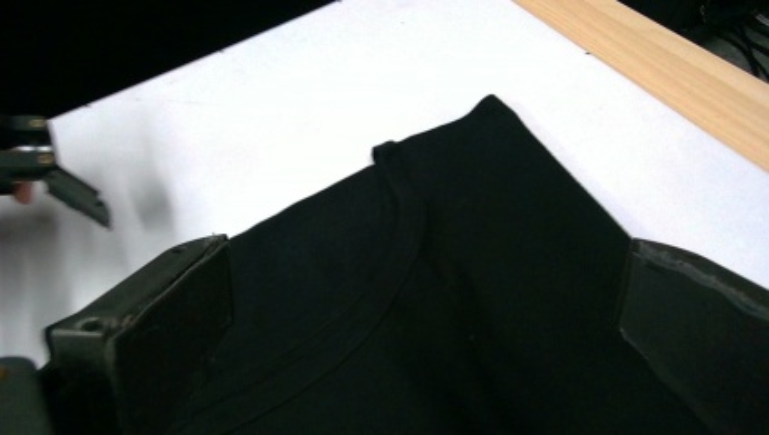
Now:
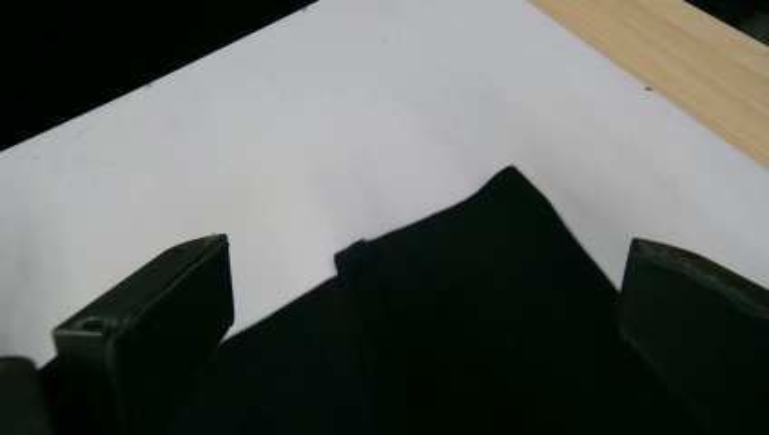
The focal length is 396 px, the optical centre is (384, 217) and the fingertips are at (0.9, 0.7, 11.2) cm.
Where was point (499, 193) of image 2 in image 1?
[483, 112]
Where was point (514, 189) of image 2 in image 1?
[494, 109]
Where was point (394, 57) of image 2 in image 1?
[409, 33]
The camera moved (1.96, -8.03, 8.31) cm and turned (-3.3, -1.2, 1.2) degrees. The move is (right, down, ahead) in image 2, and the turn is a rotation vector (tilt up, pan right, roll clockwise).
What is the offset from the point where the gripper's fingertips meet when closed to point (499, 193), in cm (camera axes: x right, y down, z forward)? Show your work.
In image 1: (483, 112)
Lens distortion: small
With the camera's turn undone = (483, 112) rotated by (3.3, 1.2, -1.2) degrees = (491, 84)
Disparity in y = 84 − 193 = -109 px
Pixels from centre = 84 − 217 = -133 px
Depth = (focal length × move down − pixels from centre × move ahead) ÷ disparity = (396 × (-8.03) − (-133) × 8.31) ÷ (-109) = (-3179.88 − (-1105.23)) ÷ (-109) = -2074.65 ÷ (-109) = 19.0 cm
Right of the camera = (x − centre x) × depth ÷ focal length = (499 − 384) × 19.0 ÷ 396 = 5.5 cm
Down from the camera = (y − centre y) × depth ÷ focal length = (193 − 217) × 19.0 ÷ 396 = -1.2 cm
Offset = (right, down, depth) − fingertips = (5.5, -1.2, 19.0) − (0.9, 0.7, 11.2) = (4.6, -1.9, 7.8) cm
Between the fingers? no
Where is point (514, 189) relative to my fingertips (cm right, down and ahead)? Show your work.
In image 1: (494, 109)
Lens distortion: small
With the camera's turn undone = (494, 109) rotated by (3.3, 1.2, -1.2) degrees = (502, 81)
Disparity in y = 81 − 189 = -108 px
Pixels from centre = 81 − 217 = -136 px
Depth = (focal length × move down − pixels from centre × move ahead) ÷ disparity = (396 × (-8.03) − (-136) × 8.31) ÷ (-108) = (-3179.88 − (-1130.16)) ÷ (-108) = -2049.72 ÷ (-108) = 19.0 cm
Right of the camera = (x − centre x) × depth ÷ focal length = (514 − 384) × 19.0 ÷ 396 = 6.2 cm
Down from the camera = (y − centre y) × depth ÷ focal length = (189 − 217) × 19.0 ÷ 396 = -1.3 cm
Offset = (right, down, depth) − fingertips = (6.2, -1.3, 19.0) − (0.9, 0.7, 11.2) = (5.3, -2.0, 7.8) cm
Between the fingers? no
